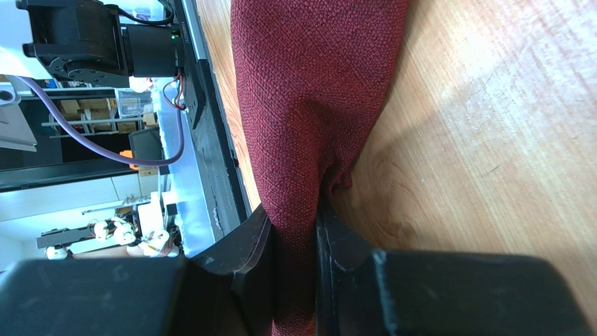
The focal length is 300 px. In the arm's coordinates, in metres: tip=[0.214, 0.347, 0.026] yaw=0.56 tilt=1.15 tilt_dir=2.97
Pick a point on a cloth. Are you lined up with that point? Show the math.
Cloth: at (315, 45)
Going straight down, the gripper lands at: (320, 195)
Gap right in the image ~ 0.036 m
Gap up in the image ~ 0.067 m
Image right, in the arm's axes = (cos(yaw), sin(yaw)) = (cos(0.56), sin(0.56)) = (0.847, 0.531)
Image up, in the arm's axes = (-sin(yaw), cos(yaw)) = (-0.531, 0.847)
Move = gap right * image right + gap up * image up = 0.036 * (0.847, 0.531) + 0.067 * (-0.531, 0.847) = (-0.005, 0.076) m
New position = tip + move = (0.214, 0.347) + (-0.005, 0.076) = (0.209, 0.423) m
Distance to move = sqrt((-0.005)**2 + 0.076**2) = 0.076 m
Lined up (within 0.02 m)? 0.076 >= 0.02, so no
